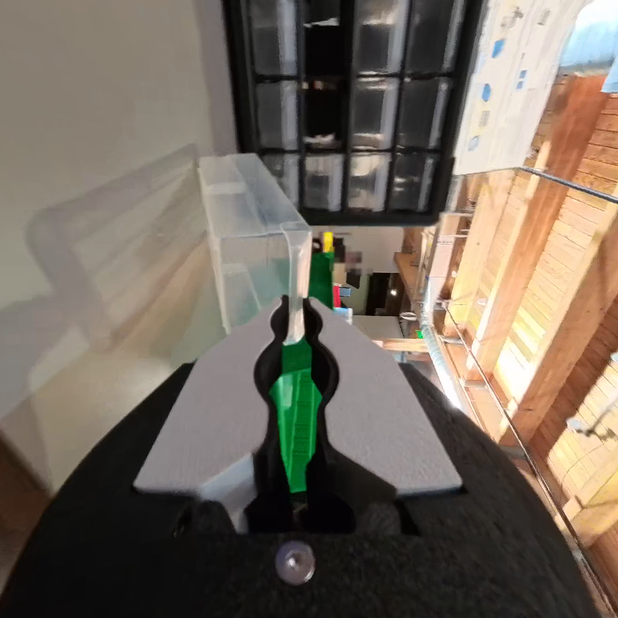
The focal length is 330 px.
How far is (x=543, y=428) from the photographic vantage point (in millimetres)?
4073

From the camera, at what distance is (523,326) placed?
466.5 cm

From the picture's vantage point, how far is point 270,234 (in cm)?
13.8

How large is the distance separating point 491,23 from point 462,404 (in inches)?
195.43

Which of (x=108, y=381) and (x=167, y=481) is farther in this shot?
(x=108, y=381)

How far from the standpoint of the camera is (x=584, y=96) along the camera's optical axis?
3.57 m

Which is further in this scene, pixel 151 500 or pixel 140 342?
pixel 140 342

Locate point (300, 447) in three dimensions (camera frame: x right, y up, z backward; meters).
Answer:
(-0.014, -0.194, -0.444)

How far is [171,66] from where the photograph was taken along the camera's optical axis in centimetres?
19.5

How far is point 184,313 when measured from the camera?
210mm

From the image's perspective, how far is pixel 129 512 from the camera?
5.6 cm

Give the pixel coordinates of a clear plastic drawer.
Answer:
[247,234]

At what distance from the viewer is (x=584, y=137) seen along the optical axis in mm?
3725

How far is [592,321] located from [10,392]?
172.09 inches

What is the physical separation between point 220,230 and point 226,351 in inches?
2.67

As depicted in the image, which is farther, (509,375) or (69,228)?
(509,375)

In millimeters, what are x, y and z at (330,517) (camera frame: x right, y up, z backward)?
(20, -203, -304)

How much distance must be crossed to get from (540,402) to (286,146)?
15.578 ft
